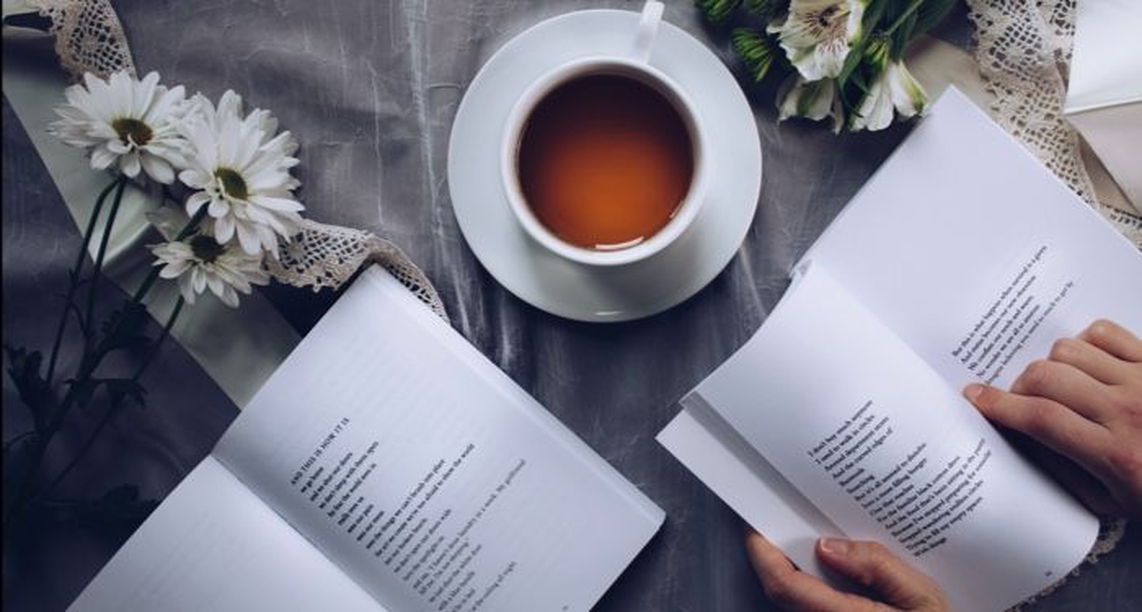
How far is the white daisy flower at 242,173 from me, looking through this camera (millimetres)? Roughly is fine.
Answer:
557mm.
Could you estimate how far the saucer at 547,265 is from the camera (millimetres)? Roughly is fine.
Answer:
581mm, roughly.
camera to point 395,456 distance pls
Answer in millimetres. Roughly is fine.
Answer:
Close to 588mm.
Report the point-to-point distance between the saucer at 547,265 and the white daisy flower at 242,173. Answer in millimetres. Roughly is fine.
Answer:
Somewhere around 148mm.
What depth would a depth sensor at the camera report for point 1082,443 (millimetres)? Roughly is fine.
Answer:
It's roughly 574mm from the lens.
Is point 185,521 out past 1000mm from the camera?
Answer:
no
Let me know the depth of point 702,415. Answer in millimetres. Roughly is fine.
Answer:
Its depth is about 591mm.
